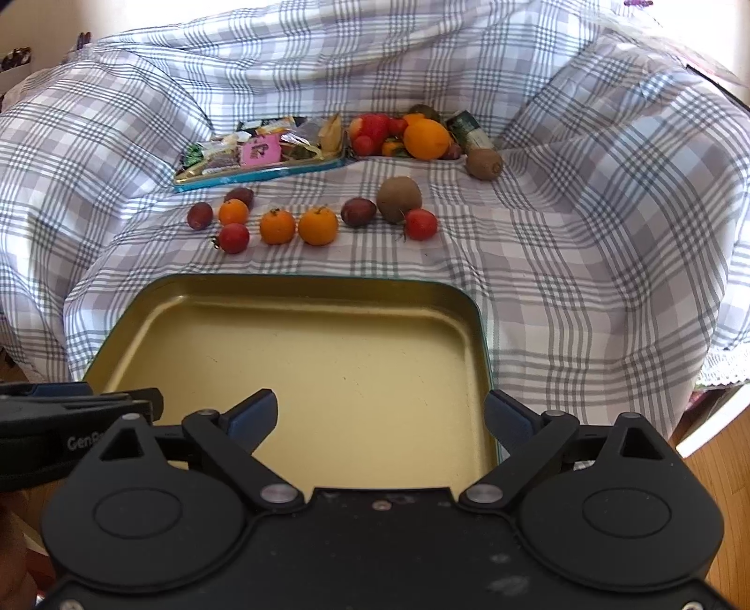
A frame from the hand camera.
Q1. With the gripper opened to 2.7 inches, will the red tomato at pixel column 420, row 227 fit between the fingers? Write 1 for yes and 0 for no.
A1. 1

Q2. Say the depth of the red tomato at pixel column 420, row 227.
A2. 14.6 inches

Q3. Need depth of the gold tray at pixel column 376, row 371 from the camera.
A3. 10.5 inches

